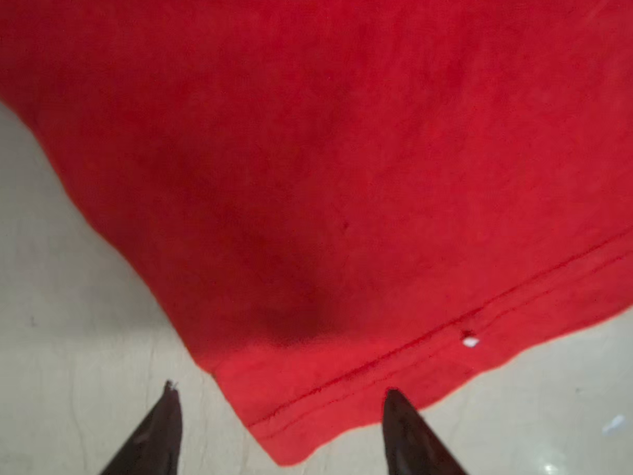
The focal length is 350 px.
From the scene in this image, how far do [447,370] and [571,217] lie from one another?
6.2cm

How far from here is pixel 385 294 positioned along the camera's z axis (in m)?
0.122

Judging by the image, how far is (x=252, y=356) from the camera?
0.410 feet

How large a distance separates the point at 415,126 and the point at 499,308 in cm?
6.7

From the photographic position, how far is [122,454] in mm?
70

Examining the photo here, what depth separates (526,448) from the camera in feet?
0.503

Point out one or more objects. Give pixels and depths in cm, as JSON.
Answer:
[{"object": "red t-shirt", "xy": [341, 119], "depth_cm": 9.9}]

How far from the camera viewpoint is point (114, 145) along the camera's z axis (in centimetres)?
9.6

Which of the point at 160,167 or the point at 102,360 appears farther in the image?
the point at 102,360

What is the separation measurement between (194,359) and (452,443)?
10.4cm

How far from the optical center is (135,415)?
0.436ft

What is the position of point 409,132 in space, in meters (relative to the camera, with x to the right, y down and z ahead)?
(0.026, -0.028, 0.101)

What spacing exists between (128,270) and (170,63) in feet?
0.207

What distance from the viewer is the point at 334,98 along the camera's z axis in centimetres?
9.6

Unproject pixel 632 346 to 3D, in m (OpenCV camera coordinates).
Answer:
(0.109, 0.035, 0.139)

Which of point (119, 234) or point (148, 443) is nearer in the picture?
point (148, 443)

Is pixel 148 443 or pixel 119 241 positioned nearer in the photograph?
pixel 148 443

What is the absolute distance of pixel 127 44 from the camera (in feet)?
0.286
